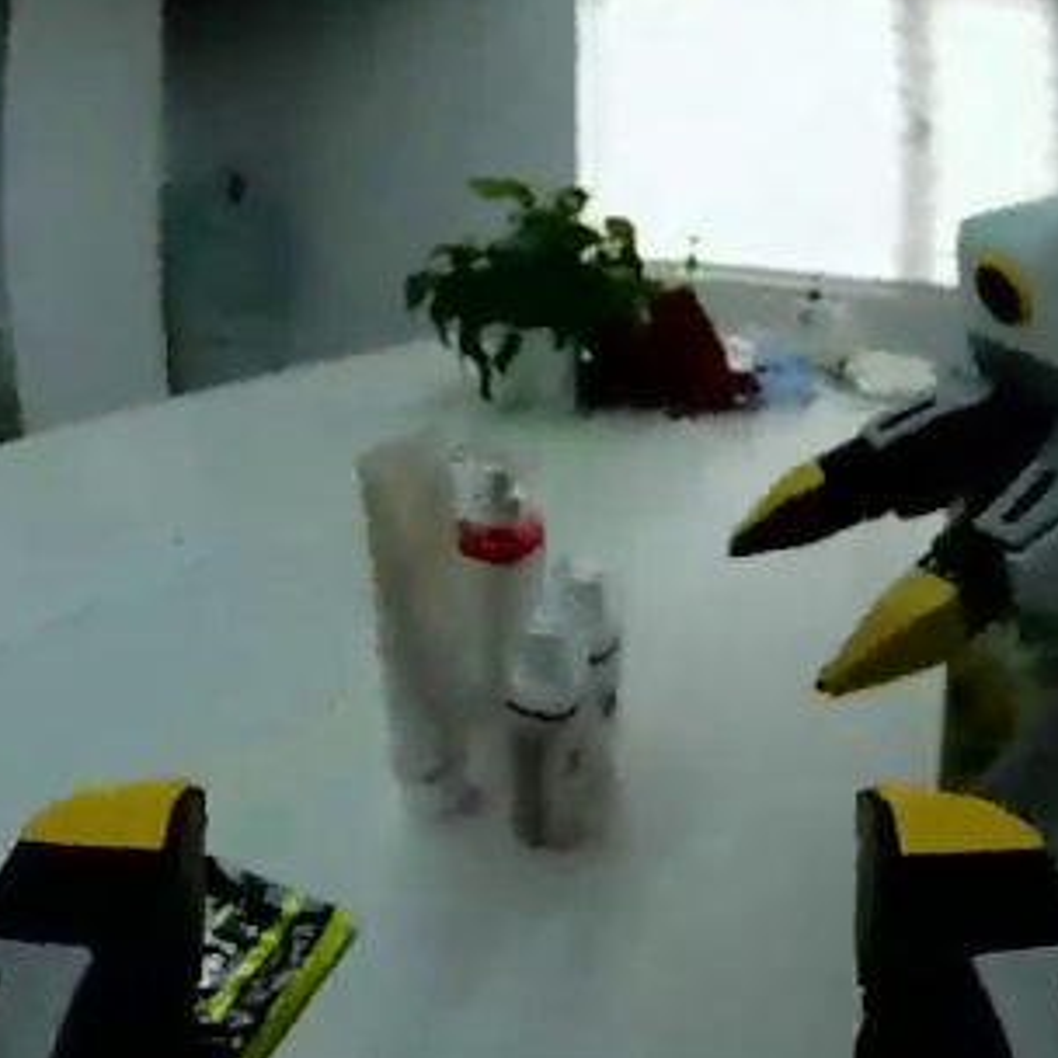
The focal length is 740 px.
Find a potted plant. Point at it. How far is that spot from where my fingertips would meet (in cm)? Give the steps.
Where the fingertips would meet: pixel (518, 745), depth ≈ 12.4 cm
Potted plant: pixel (523, 301), depth ≈ 103.1 cm
Forward = object depth − fingertip depth = 103.1 − 12.4 = 90.7 cm
Right of the fingertips ≈ -1.0 cm
Down from the fingertips ≈ -27.8 cm
Distance = √(forward² + right² + down²) = √(90.7² + (-1.0)² + (-27.8)²) = 94.9 cm
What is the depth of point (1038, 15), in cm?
167.3
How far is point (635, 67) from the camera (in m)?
2.387
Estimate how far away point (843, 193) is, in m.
2.194
